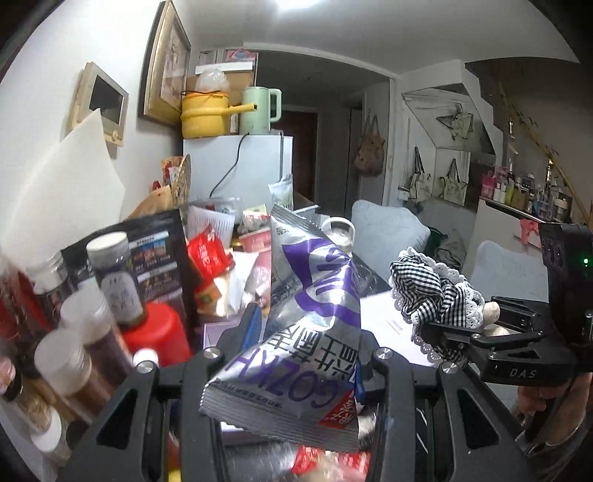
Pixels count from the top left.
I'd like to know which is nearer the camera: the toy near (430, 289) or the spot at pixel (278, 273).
the spot at pixel (278, 273)
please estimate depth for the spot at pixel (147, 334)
0.23 m
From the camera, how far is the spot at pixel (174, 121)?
0.78 m
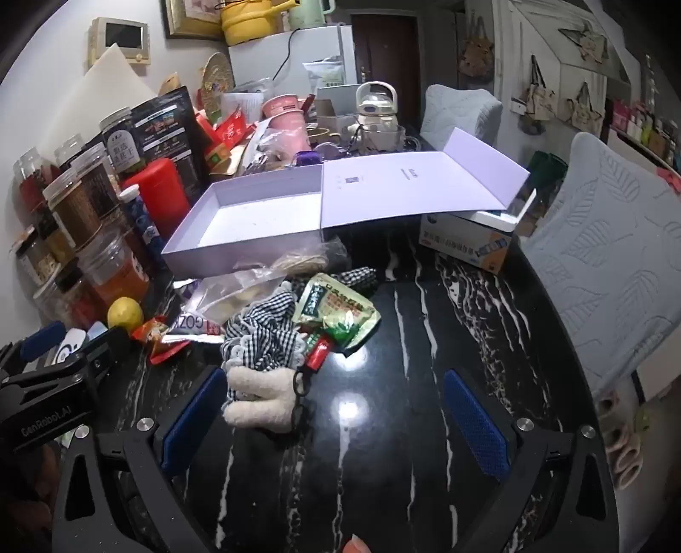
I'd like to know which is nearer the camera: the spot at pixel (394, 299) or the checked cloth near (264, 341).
the checked cloth near (264, 341)
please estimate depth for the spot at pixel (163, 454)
0.05 m
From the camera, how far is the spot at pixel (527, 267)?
0.30 m
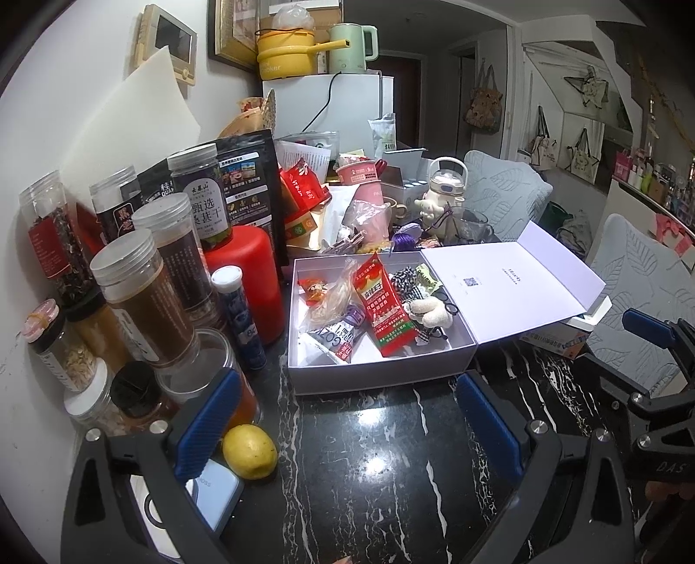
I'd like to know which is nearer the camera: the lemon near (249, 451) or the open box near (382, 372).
the lemon
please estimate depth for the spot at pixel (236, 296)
0.26 m
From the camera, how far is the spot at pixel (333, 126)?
0.90 m
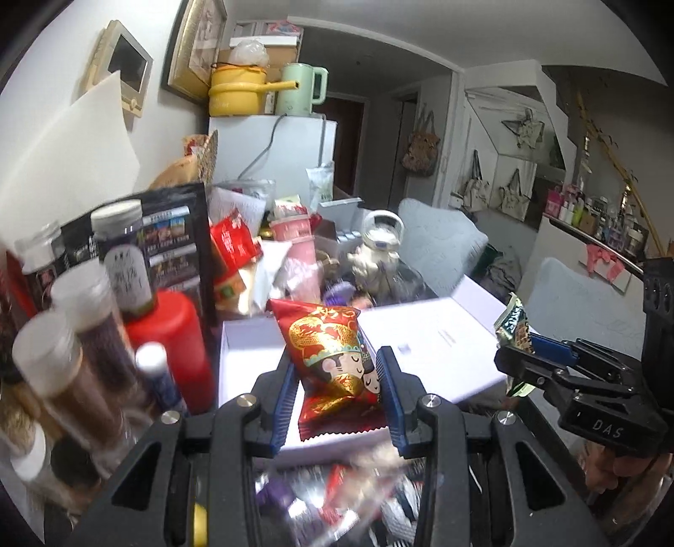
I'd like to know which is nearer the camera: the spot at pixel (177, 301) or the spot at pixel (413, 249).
the spot at pixel (177, 301)
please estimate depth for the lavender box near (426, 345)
0.38 m
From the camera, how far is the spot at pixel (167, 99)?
0.49 m
